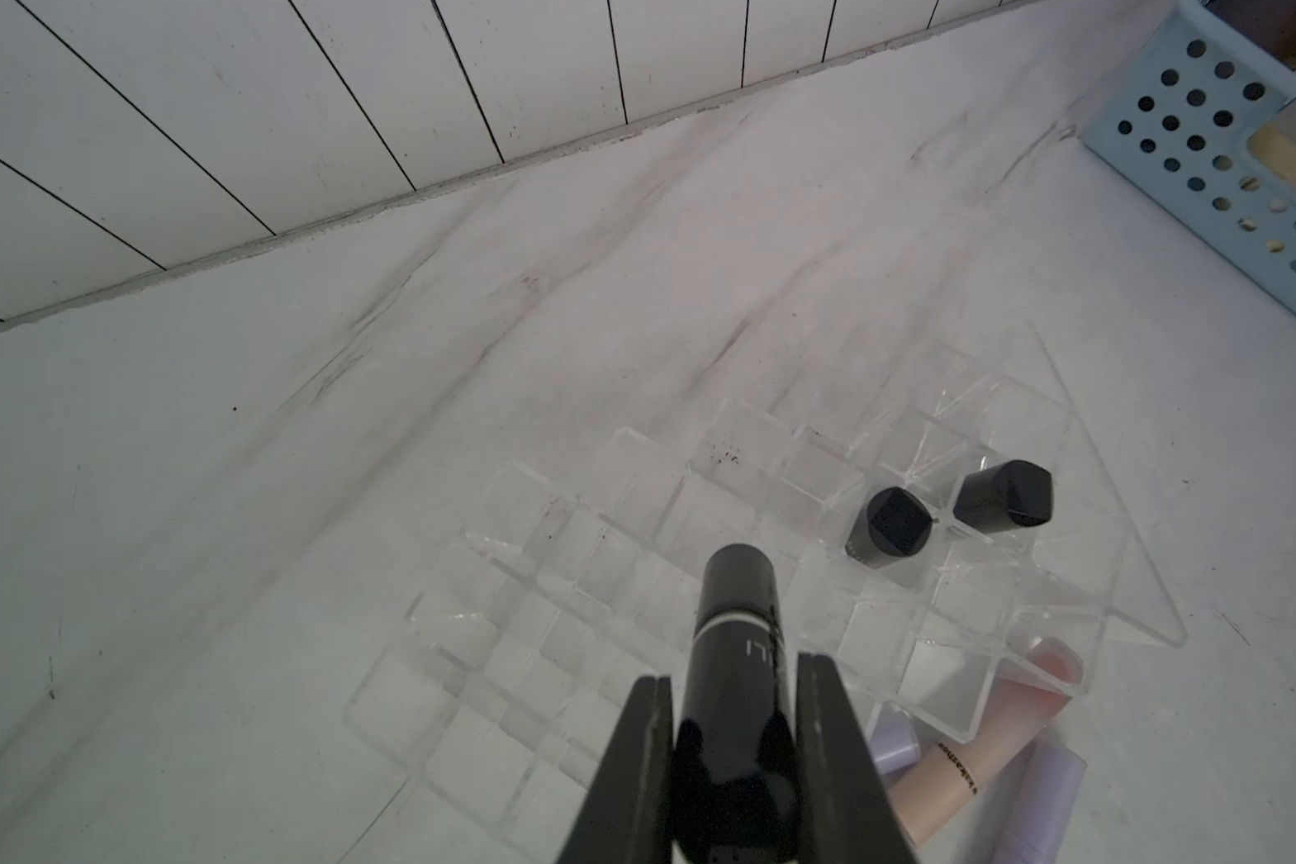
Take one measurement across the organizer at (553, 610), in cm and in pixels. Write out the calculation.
Real size ~ 32.6 cm
Edge pixels: (365, 740), (1102, 464)
Apparent size = sqrt((1102 - 365)**2 + (740 - 464)**2) = 787 px
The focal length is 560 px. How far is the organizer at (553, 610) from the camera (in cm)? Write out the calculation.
Distance from the camera = focal length * real size / apparent size = 560 * 32.6 / 787 = 23.2 cm
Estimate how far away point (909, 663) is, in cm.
22.2
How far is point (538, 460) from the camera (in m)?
0.247
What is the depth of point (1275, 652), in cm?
23.1
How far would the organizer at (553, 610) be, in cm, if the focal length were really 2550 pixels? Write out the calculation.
Distance from the camera = focal length * real size / apparent size = 2550 * 32.6 / 787 = 105.6 cm
